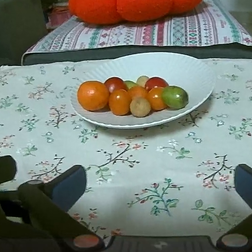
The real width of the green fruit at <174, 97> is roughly 0.03 m.
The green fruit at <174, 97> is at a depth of 0.31 m.
